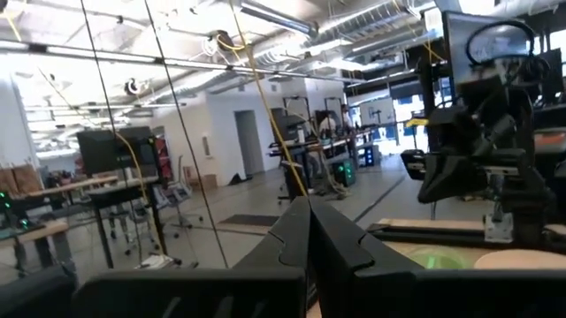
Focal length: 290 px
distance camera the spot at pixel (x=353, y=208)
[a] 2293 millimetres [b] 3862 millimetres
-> [b]
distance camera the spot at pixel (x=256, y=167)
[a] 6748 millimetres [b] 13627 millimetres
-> [a]
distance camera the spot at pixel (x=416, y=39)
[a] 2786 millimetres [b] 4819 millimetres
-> [b]
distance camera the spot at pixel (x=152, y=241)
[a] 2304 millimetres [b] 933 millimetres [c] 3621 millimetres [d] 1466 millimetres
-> [c]
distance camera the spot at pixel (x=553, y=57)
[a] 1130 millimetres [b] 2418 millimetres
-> [b]
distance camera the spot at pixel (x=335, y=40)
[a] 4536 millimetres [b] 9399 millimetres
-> [a]
